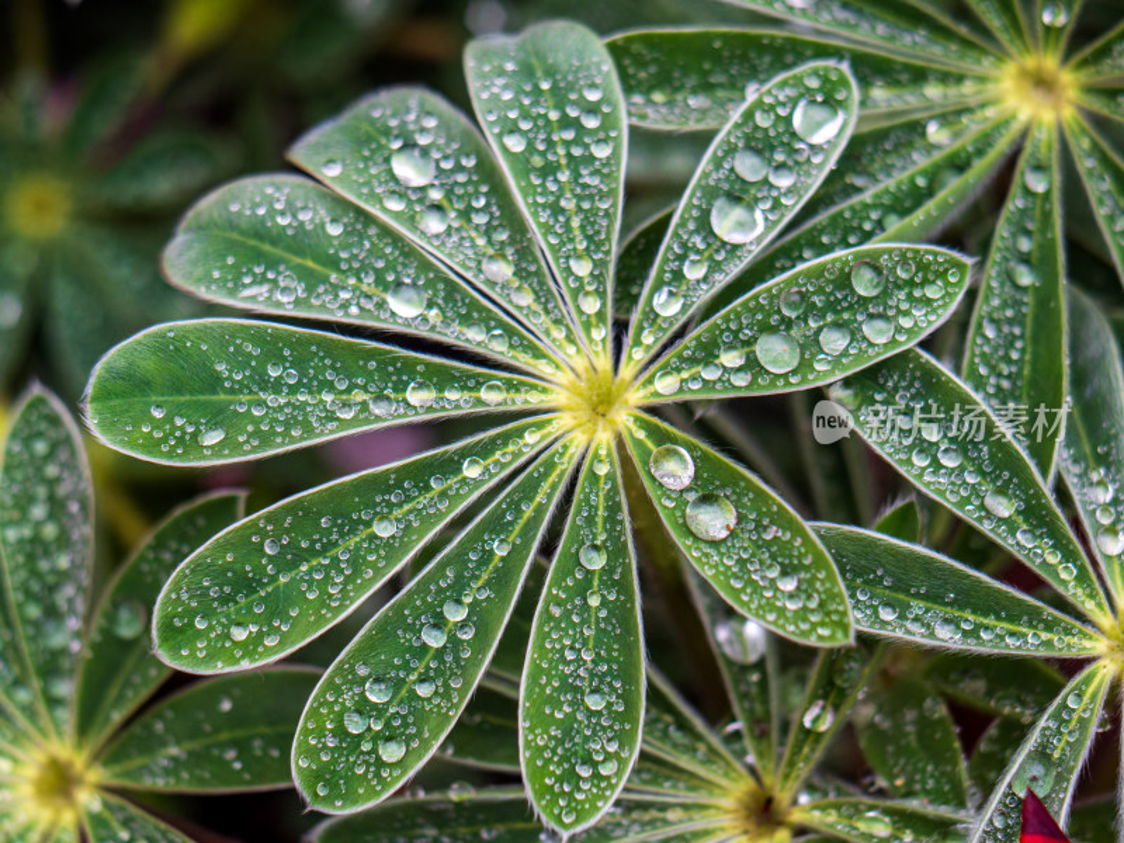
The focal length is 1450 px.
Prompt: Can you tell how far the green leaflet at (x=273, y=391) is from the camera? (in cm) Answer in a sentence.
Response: The camera sees the green leaflet at (x=273, y=391) at a depth of 14.8 cm.

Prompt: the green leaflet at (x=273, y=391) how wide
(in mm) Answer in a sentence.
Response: The span of the green leaflet at (x=273, y=391) from edge to edge is 13 mm.

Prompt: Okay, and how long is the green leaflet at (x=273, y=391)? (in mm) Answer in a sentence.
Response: At its longest, the green leaflet at (x=273, y=391) measures roughly 47 mm.

